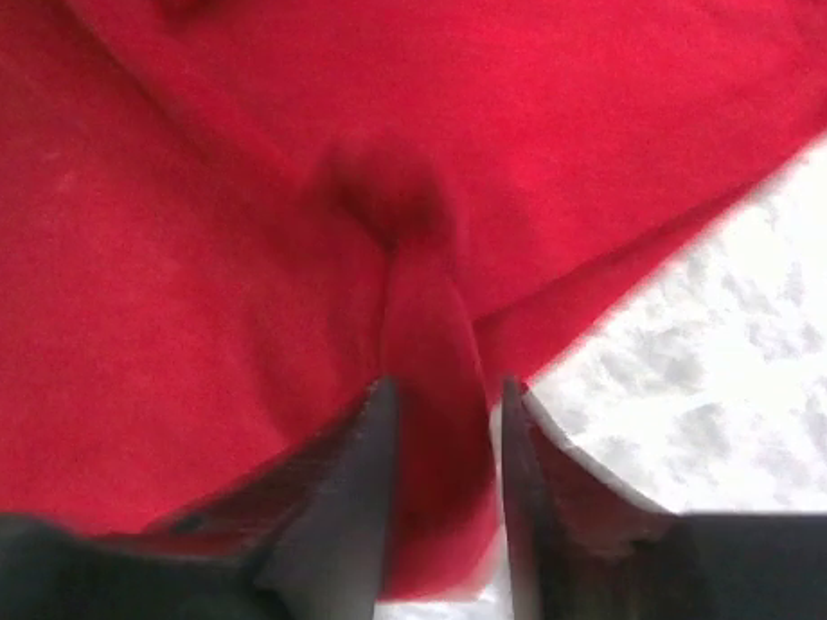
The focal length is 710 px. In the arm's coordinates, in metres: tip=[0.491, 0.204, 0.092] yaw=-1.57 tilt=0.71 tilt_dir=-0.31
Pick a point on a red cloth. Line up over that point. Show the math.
Red cloth: at (243, 148)
Where the gripper would land: (400, 327)
Gap right in the picture ≈ -0.041 m
Gap up in the picture ≈ 0.051 m
Picture right, in the arm's axes = (cos(yaw), sin(yaw)) = (cos(-1.57), sin(-1.57)) = (0.001, -1.000)
Picture up, in the arm's axes = (-sin(yaw), cos(yaw)) = (1.000, 0.001)
Move = gap right × picture right + gap up × picture up = -0.041 × (0.001, -1.000) + 0.051 × (1.000, 0.001) = (0.051, 0.041) m
Goal = tip + move = (0.491, 0.204) + (0.051, 0.041) = (0.542, 0.245) m
Length of the move = √(0.051² + 0.041²) = 0.065 m
Lined up before the move (within 0.02 m)? 0.065 ≥ 0.02, so no
